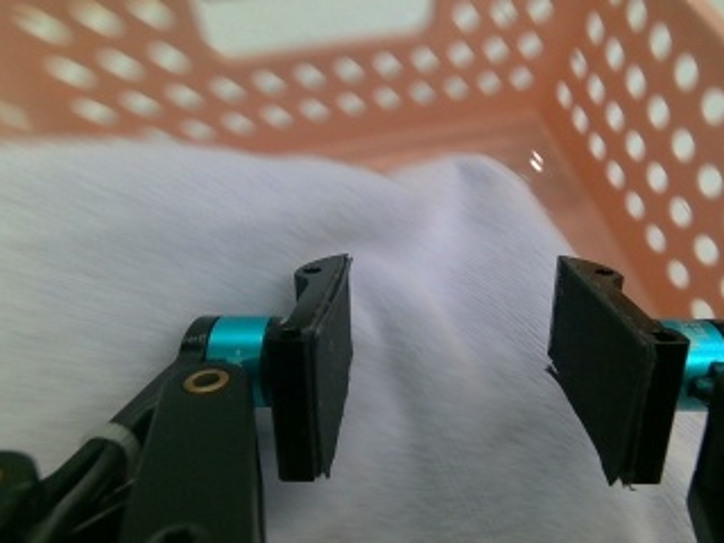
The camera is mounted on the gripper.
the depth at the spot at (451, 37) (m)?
About 0.19 metres from the camera.

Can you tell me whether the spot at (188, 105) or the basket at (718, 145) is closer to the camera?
The basket at (718, 145).

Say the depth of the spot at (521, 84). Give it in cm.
Around 22 centimetres.

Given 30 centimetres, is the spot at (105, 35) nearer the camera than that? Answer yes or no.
yes

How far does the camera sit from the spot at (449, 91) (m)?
Looks like 0.21 metres.

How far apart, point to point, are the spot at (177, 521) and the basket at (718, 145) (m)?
Best guess: 0.17 metres.

